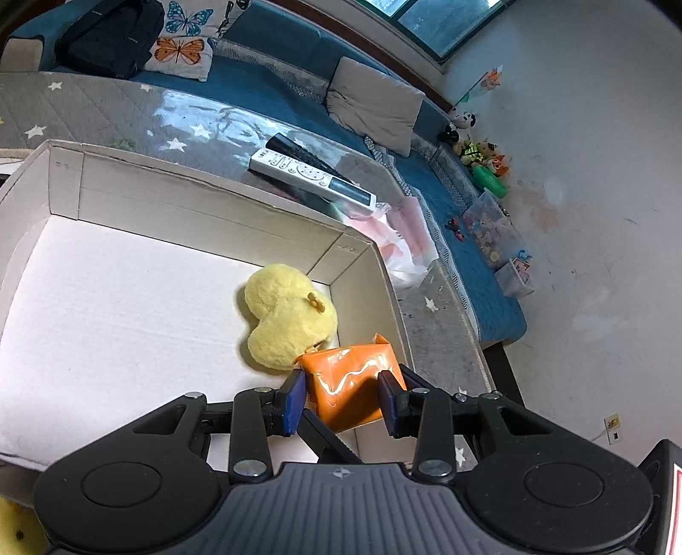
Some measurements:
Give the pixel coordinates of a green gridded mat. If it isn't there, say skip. skip
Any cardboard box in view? yes
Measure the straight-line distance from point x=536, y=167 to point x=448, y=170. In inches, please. 23.6
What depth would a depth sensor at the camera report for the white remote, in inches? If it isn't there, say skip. 13.4
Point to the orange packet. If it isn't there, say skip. x=352, y=384
